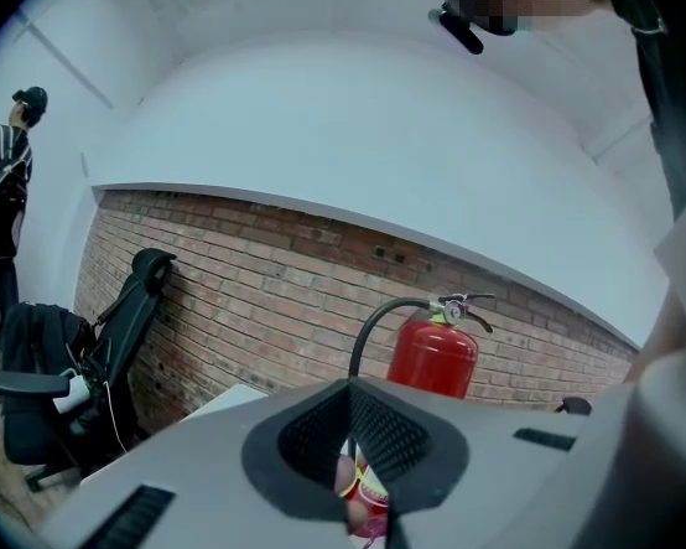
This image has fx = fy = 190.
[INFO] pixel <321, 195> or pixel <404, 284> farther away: pixel <404, 284>
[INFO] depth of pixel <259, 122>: 63.9 cm
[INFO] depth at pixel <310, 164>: 58.5 cm
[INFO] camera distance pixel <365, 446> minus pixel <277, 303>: -57.9 cm
